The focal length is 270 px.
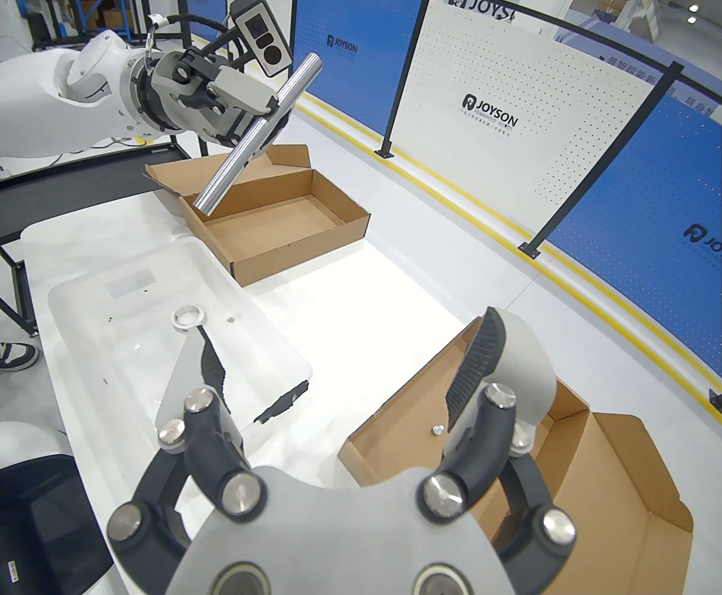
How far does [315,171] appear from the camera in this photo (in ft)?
2.16

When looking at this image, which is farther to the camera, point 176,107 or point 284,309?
point 284,309

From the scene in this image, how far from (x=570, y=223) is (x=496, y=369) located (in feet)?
6.05

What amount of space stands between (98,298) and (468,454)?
49.8 cm

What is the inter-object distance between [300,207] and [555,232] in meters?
1.57

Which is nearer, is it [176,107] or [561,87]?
[176,107]

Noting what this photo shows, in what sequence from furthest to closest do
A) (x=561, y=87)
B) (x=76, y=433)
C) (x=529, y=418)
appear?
1. (x=561, y=87)
2. (x=76, y=433)
3. (x=529, y=418)

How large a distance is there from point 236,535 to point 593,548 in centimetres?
46.1

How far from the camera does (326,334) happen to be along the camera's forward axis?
0.45 metres

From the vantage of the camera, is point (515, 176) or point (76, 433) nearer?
point (76, 433)

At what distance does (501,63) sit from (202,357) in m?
1.93

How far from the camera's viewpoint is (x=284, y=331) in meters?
0.44

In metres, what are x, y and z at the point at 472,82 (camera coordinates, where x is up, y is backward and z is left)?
(1.209, -1.456, -0.669)

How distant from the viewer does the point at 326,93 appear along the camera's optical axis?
212.7 centimetres

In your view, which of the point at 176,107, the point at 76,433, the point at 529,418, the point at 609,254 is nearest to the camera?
the point at 529,418

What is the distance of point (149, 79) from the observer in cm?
23.7

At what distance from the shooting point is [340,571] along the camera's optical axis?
0.05 meters

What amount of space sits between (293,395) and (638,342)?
1.96 m

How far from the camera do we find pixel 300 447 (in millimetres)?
340

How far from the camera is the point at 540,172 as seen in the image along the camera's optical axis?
4.741ft

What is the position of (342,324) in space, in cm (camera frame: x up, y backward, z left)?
(-5.1, -46.9, 2.2)

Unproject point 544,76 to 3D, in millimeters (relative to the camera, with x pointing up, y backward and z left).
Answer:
(1085, -1229, -933)

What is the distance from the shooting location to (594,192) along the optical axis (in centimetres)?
131.3
